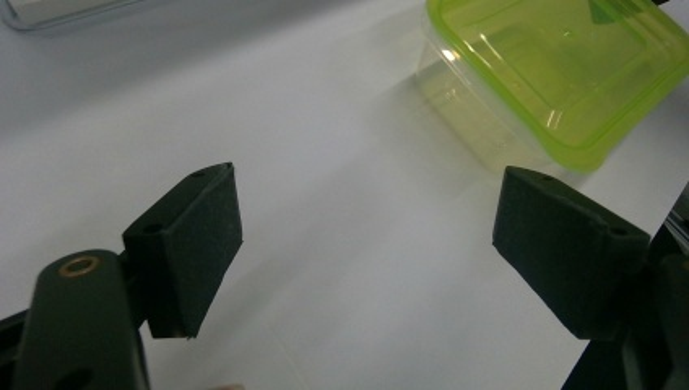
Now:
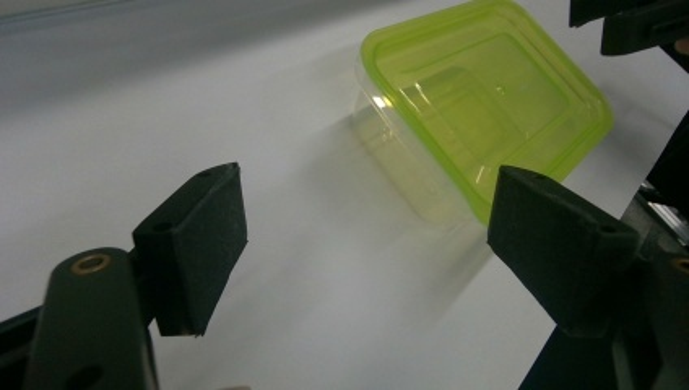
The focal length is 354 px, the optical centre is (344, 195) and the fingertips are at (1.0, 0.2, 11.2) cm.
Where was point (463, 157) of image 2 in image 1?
[534, 103]
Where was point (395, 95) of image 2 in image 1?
[464, 47]
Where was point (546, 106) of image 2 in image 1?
[619, 48]
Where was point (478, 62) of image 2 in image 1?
[542, 10]
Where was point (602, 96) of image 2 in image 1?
[682, 31]
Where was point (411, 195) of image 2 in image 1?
[477, 149]
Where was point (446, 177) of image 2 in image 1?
[519, 123]
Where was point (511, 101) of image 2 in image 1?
[579, 46]
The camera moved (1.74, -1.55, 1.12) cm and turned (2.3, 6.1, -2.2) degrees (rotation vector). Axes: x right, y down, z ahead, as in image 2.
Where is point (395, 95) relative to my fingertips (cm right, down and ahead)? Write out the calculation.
In image 1: (464, 47)
Lens distortion: small
With the camera's turn undone = (464, 47) rotated by (-2.3, -6.1, 2.2) degrees = (427, 71)
Shift in x = 427 - 395 = 32 px
Pixels from centre = 427 - 344 = 83 px
Depth = (focal length * move right - pixels from centre * move ahead) / shift = (354 * 1.74 - 83 * 1.12) / 32 = (615.96 - 92.96) / 32 = 523 / 32 = 16.3 cm
Right of the camera = (x - centre x) * depth / focal length = (395 - 344) * 16.3 / 354 = 2.3 cm
Down from the camera = (y - centre y) * depth / focal length = (95 - 195) * 16.3 / 354 = -4.6 cm
From the fingertips = (right, down, depth) - fingertips = (2.3, -4.6, 16.3) - (1.0, 0.2, 11.2) = (1.3, -4.8, 5.1) cm
Would closing now pinch that exact spot? no
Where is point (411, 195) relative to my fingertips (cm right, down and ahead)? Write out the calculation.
In image 1: (477, 149)
Lens distortion: small
With the camera's turn undone = (477, 149) rotated by (-2.3, -6.1, 2.2) degrees = (436, 169)
Shift in y = 169 - 195 = -26 px
Pixels from centre = 169 - 195 = -26 px
Depth = (focal length * move down - pixels from centre * move ahead) / shift = (354 * (-1.55) - (-26) * 1.12) / (-26) = (-548.7 - (-29.12)) / (-26) = -519.58 / (-26) = 20.0 cm
Right of the camera = (x - centre x) * depth / focal length = (411 - 344) * 20.0 / 354 = 3.8 cm
Down from the camera = (y - centre y) * depth / focal length = (195 - 195) * 20.0 / 354 = 0.0 cm
From the fingertips = (right, down, depth) - fingertips = (3.8, 0.0, 20.0) - (1.0, 0.2, 11.2) = (2.8, -0.2, 8.8) cm
Would closing now pinch that exact spot? no
